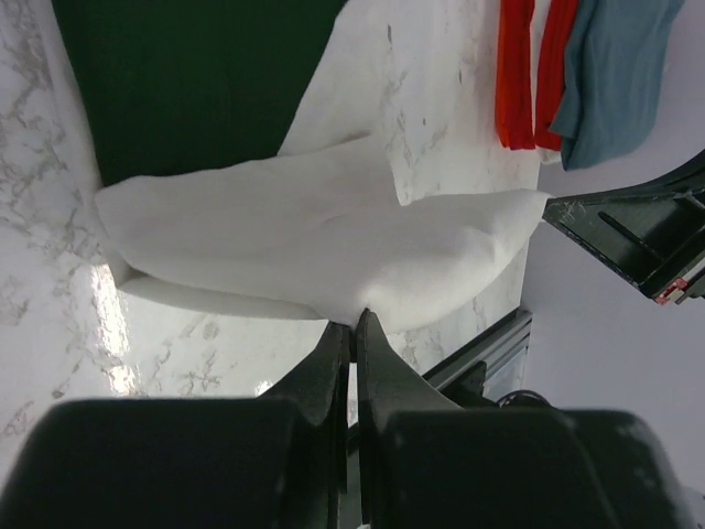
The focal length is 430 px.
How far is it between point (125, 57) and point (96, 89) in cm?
2.2

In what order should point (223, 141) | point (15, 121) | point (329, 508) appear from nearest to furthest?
point (329, 508)
point (15, 121)
point (223, 141)

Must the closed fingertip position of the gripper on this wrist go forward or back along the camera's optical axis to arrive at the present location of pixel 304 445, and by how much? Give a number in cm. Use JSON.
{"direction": "back", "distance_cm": 10.7}

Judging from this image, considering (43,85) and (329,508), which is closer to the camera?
(329,508)

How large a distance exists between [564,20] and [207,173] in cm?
39.7

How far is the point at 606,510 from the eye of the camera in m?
0.029

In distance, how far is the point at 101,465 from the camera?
1.21 inches

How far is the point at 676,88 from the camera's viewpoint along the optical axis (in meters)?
0.613

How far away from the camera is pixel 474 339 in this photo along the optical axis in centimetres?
67.0

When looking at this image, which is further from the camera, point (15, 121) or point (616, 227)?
point (616, 227)

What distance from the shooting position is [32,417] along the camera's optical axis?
232 millimetres

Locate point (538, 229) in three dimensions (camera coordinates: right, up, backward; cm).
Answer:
(32.7, 6.7, -78.5)

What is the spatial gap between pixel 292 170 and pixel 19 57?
0.161 meters

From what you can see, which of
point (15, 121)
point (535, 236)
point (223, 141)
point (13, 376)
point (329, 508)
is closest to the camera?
point (329, 508)

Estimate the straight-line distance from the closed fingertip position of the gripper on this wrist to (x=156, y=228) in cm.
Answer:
14.4

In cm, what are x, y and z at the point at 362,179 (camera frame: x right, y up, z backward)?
(0.3, 7.3, -36.0)

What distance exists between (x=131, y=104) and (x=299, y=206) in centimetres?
12.2

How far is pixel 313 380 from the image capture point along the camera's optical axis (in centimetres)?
8.5

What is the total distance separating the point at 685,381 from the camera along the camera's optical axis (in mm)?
685

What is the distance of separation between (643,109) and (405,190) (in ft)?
1.274

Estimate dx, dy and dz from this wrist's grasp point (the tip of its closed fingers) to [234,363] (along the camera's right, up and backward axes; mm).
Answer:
(-93, -55, -177)

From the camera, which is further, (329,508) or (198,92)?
(198,92)

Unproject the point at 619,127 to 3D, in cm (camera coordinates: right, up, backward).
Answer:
(30.1, 16.0, -49.3)

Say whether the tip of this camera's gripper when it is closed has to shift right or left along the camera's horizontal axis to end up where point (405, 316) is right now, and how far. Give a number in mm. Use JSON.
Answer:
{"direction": "right", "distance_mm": 19}

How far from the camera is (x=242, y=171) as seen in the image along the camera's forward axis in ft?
0.928

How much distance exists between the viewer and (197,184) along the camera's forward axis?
0.259m

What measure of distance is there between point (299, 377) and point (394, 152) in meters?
0.353
